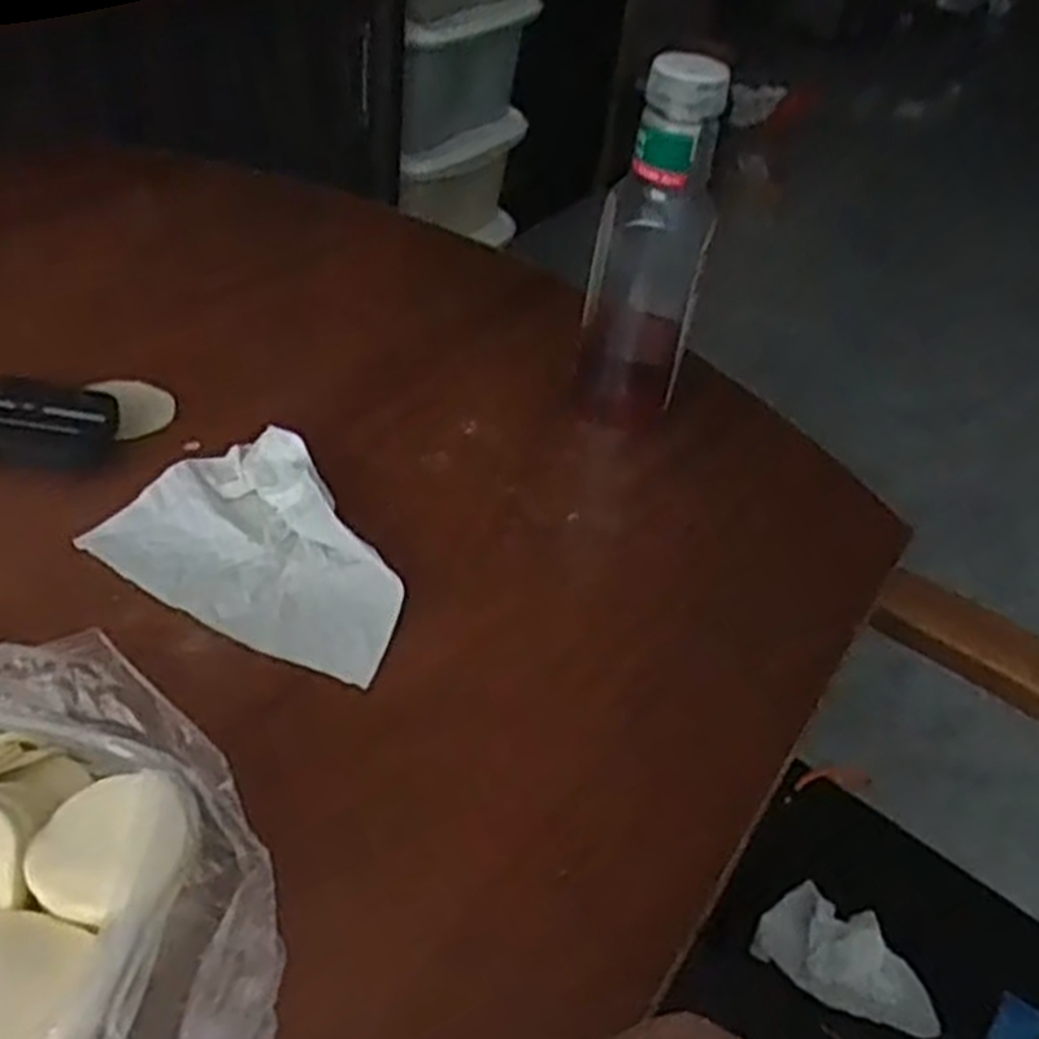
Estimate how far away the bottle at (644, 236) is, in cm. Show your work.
Opposite edges: (700, 53), (607, 419)
True span ≈ 21.2 cm
Span in the image = √((700 - 607)² + (419 - 53)²) = 378 px
Focal length ≈ 1030 px
Depth = focal length × true span / span in the image = 1030 × 21.2 / 378 = 57.8 cm
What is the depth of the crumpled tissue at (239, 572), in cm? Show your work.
Opposite edges: (89, 530), (372, 682)
True span ≈ 15.2 cm
Span in the image = √((372 - 89)² + (682 - 530)²) = 321 px
Depth = focal length × true span / span in the image = 1030 × 15.2 / 321 = 48.8 cm
